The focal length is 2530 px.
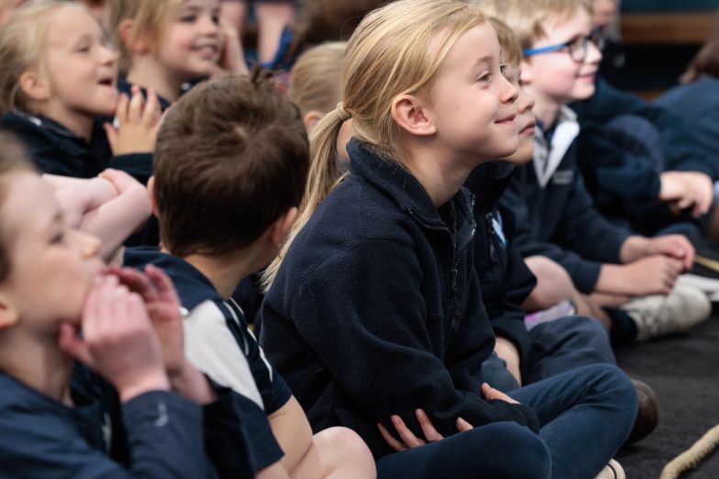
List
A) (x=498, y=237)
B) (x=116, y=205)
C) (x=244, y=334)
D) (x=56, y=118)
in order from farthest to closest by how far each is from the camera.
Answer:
1. (x=56, y=118)
2. (x=498, y=237)
3. (x=116, y=205)
4. (x=244, y=334)

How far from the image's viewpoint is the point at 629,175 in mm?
6260

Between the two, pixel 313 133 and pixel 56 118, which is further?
pixel 56 118

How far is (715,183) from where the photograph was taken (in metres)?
6.95

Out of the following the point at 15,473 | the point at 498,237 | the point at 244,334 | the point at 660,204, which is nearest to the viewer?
the point at 15,473

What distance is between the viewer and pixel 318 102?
197 inches

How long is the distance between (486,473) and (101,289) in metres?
1.01

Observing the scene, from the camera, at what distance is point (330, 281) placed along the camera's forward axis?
338cm

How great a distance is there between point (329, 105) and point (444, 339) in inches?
54.7

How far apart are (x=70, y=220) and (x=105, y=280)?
3.07 ft

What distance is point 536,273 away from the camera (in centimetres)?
507

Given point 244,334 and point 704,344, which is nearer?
point 244,334

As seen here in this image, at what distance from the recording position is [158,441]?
236 cm

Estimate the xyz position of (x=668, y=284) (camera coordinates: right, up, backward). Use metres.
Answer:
(0.67, -0.10, -5.44)

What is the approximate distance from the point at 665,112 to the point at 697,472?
117 inches

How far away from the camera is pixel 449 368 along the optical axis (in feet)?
12.4

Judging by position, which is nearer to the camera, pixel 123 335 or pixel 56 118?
pixel 123 335

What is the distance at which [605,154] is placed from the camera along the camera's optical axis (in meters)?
6.26

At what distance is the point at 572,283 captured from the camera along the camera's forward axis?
5.34m

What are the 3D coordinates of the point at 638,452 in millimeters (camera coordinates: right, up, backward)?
(480, -365, -4337)

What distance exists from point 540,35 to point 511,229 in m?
0.61

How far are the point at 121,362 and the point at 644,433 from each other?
2076mm

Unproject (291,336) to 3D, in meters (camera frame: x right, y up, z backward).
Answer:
(-0.09, -0.14, -3.51)
